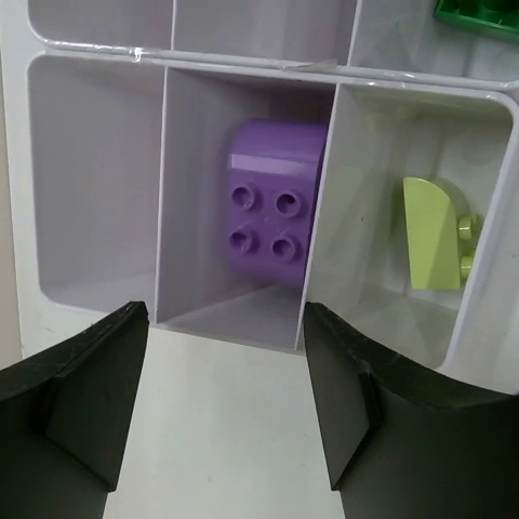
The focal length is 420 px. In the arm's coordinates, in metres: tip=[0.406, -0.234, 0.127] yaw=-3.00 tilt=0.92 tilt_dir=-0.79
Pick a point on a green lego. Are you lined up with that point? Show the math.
Green lego: at (496, 18)
Where the gripper would land, going straight down: (350, 263)
Error right in the image ~ 0.063 m
Error up in the image ~ 0.103 m
Image right, in the arm's axes = (cos(yaw), sin(yaw)) = (cos(-3.00), sin(-3.00)) = (-0.990, -0.141)
Image up, in the arm's axes = (-sin(yaw), cos(yaw)) = (0.141, -0.990)
Move = error right * image right + error up * image up = 0.063 * (-0.990, -0.141) + 0.103 * (0.141, -0.990) = (-0.048, -0.111) m
Goal = tip + move = (0.406, -0.234) + (-0.048, -0.111) = (0.358, -0.345) m
Distance to move = sqrt((-0.048)**2 + (-0.111)**2) = 0.121 m
Lined up (within 0.02 m)? 0.121 >= 0.02, so no
